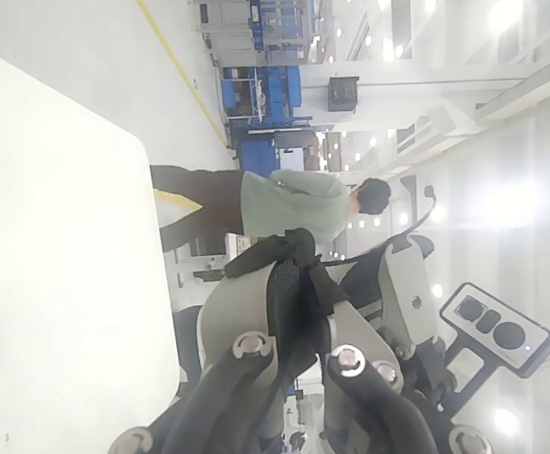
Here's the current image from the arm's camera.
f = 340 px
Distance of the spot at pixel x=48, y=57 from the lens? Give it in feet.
Roughly 5.7 feet from the viewpoint.
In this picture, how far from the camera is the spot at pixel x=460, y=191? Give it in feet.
About 18.1 feet.
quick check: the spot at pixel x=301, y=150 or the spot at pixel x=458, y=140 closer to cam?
The spot at pixel x=458, y=140 sits closer.
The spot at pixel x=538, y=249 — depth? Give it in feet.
Roughly 13.3 feet.
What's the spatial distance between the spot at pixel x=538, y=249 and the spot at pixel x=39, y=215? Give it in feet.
That's roughly 17.0 feet.
